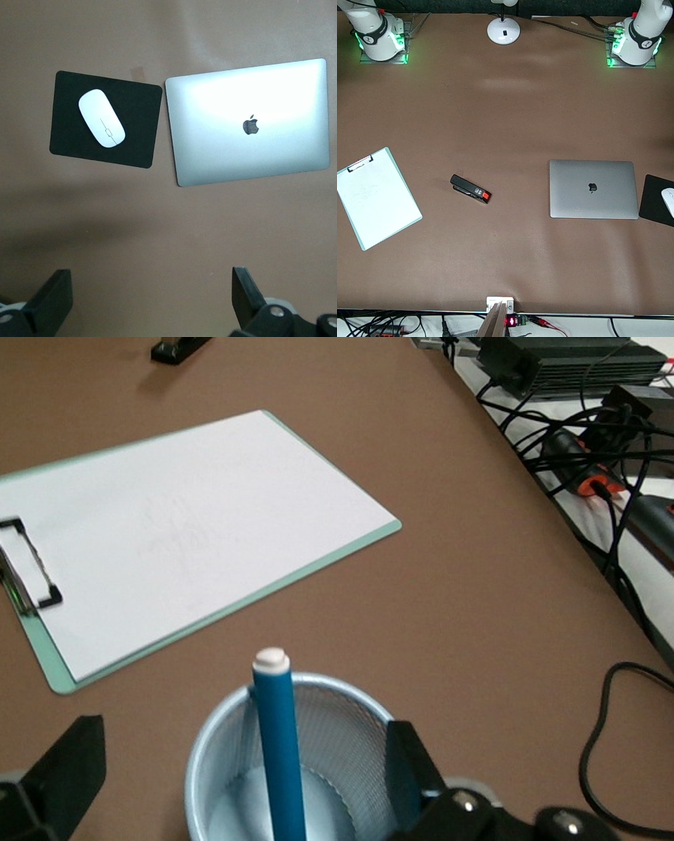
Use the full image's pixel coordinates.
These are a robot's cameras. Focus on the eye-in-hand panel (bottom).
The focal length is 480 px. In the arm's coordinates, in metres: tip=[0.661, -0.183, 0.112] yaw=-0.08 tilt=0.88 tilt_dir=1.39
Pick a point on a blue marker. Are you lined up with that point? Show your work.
Blue marker: at (279, 764)
Where the gripper would land if lowered vertically: (234, 820)
Gap right in the image ≈ 0.015 m
Gap up in the image ≈ 0.001 m
Image right, in the arm's axes = (cos(yaw), sin(yaw)) = (cos(-0.08), sin(-0.08)) = (0.997, -0.080)
Image up, in the arm's axes = (-sin(yaw), cos(yaw)) = (0.080, 0.997)
Move = gap right · image right + gap up · image up = 0.015 · (0.997, -0.080) + 0.001 · (0.080, 0.997) = (0.015, 0.000) m
Target = tip + move = (0.661, -0.183) + (0.015, 0.000) = (0.676, -0.183) m
Length of the move = √(0.015² + 0.000²) = 0.015 m
Lined up (within 0.02 m)? 0.015 < 0.02, so yes
